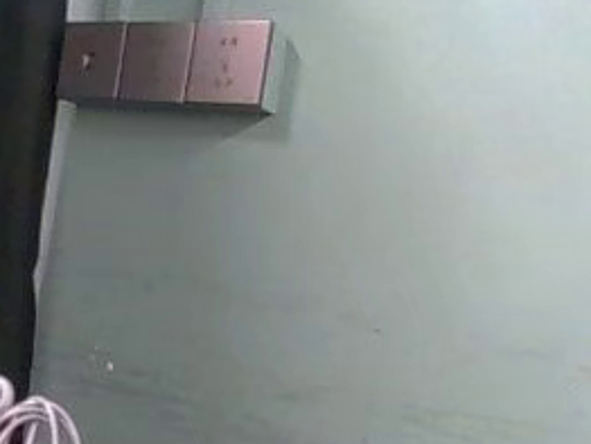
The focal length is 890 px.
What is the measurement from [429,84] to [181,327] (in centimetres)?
34.8

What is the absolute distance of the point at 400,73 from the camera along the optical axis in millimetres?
869

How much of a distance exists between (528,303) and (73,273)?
1.630ft

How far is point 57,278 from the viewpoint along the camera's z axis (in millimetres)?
1005

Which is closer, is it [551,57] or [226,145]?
[551,57]

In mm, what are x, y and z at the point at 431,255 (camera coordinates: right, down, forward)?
(122, 32, 836)

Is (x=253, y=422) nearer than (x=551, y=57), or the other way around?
(x=551, y=57)

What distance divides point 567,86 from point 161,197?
41.5cm

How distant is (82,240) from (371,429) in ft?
1.287

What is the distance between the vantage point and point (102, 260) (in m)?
0.981

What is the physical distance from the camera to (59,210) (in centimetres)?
101.3

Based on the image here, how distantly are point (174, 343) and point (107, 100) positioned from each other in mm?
274

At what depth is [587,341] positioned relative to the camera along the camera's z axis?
0.774 meters

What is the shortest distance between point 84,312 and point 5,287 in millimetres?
92

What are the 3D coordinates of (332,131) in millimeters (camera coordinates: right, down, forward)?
(34, -87, 889)

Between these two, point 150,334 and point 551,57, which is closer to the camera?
point 551,57

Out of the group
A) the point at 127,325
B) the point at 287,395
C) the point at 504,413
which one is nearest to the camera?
the point at 504,413

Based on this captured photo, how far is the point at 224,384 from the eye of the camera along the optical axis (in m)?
0.903

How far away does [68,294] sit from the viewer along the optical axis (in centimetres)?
99.5

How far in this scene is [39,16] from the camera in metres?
0.968

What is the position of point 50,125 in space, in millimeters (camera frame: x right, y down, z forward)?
(-276, -110, 988)

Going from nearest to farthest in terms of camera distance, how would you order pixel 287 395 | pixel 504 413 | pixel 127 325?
pixel 504 413 < pixel 287 395 < pixel 127 325

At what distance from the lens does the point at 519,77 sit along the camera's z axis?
824mm
